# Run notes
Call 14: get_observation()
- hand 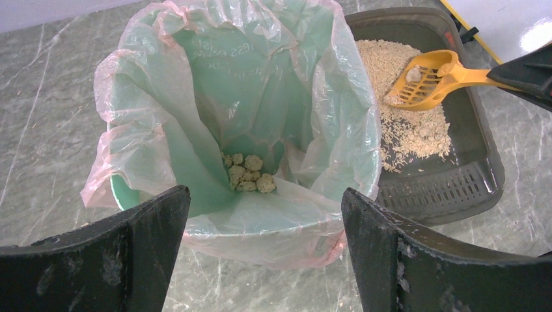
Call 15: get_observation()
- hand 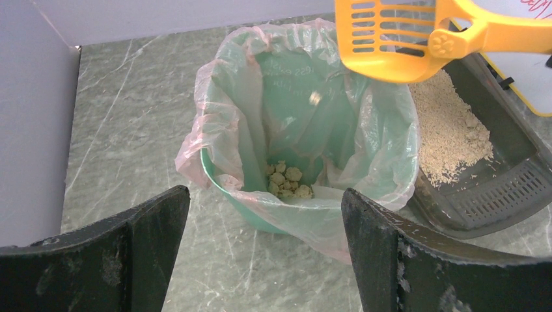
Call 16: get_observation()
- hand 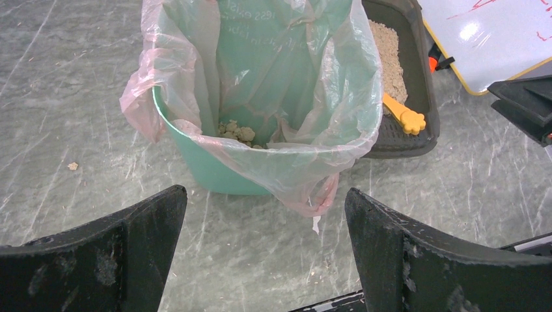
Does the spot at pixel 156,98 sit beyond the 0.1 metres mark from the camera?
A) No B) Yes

B) Yes

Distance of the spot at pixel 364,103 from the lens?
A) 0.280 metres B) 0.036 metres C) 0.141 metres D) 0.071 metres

A) 0.280 metres

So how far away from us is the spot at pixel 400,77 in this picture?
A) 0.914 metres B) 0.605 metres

B) 0.605 metres

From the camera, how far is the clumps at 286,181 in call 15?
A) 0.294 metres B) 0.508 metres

B) 0.508 metres

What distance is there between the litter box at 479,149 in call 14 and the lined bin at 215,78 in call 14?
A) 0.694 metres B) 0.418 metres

B) 0.418 metres

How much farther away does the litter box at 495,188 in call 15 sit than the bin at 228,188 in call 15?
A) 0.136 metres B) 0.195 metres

B) 0.195 metres

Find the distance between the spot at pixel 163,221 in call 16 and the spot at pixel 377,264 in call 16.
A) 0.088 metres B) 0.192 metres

A) 0.088 metres

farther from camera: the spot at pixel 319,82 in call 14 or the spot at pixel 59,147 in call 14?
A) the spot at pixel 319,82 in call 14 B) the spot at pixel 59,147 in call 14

B) the spot at pixel 59,147 in call 14

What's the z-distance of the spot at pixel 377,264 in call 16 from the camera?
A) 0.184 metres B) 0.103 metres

B) 0.103 metres

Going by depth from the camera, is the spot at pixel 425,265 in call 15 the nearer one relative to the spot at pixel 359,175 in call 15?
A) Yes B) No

A) Yes

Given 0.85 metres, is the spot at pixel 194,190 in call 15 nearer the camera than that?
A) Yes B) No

A) Yes

